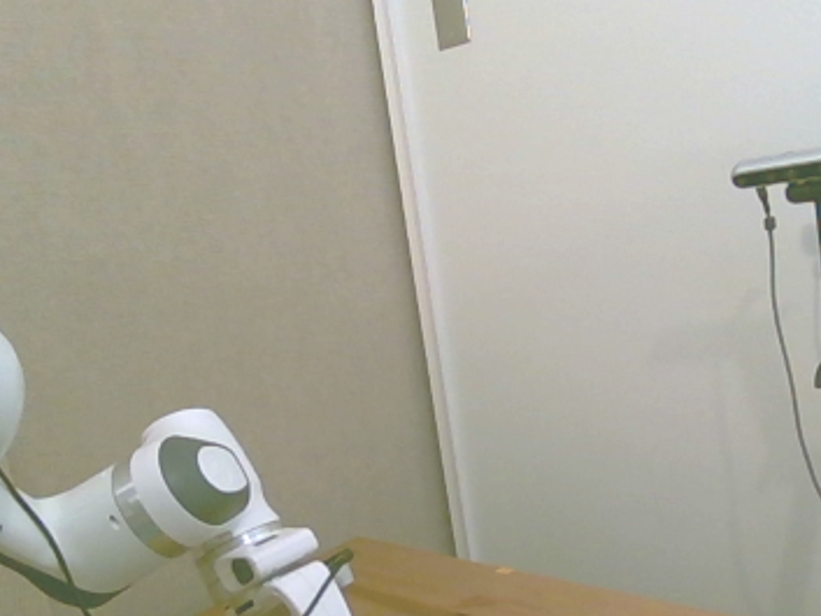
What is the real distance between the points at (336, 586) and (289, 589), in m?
0.04
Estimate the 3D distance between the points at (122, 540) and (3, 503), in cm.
9.0
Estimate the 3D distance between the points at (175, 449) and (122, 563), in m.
0.10
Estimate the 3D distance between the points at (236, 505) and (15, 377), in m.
0.23
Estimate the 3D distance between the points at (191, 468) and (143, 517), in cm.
5.3
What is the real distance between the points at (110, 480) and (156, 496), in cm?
5.0
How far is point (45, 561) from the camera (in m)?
0.73
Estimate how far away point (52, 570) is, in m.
0.73
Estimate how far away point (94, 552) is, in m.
0.74
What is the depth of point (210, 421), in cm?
84.5
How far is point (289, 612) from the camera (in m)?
0.79
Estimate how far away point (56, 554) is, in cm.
73.3
